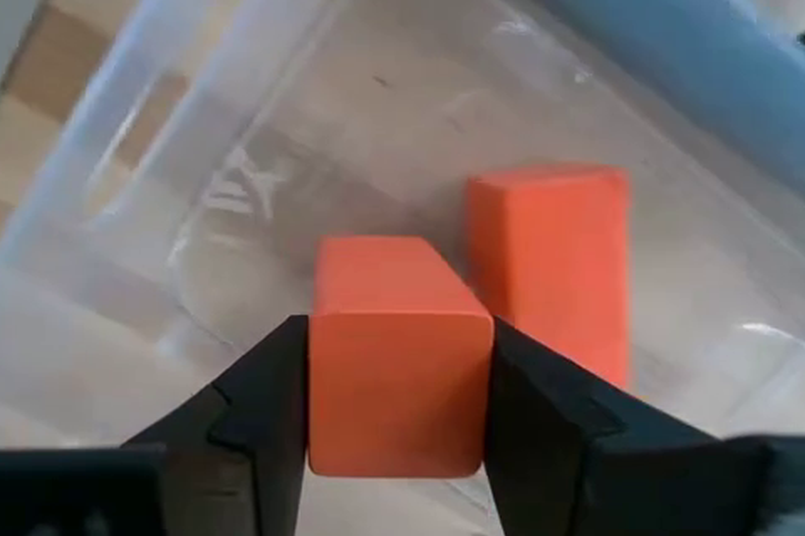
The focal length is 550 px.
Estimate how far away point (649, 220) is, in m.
0.157
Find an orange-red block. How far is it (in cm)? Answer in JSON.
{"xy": [403, 327], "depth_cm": 8.5}
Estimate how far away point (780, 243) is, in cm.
15.9
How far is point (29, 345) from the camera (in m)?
0.165
